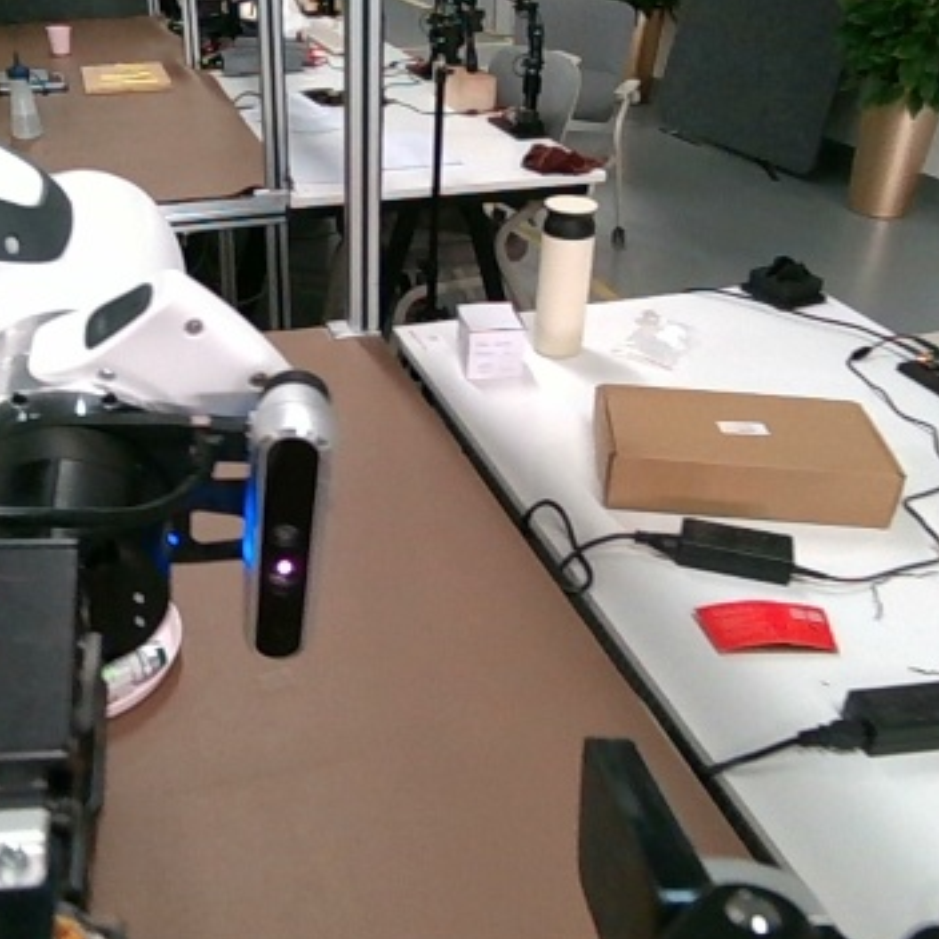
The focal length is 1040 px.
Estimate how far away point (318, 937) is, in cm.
66.2
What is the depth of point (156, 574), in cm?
38.8
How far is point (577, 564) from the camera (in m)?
1.018
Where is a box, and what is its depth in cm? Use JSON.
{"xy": [689, 452], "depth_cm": 107.9}
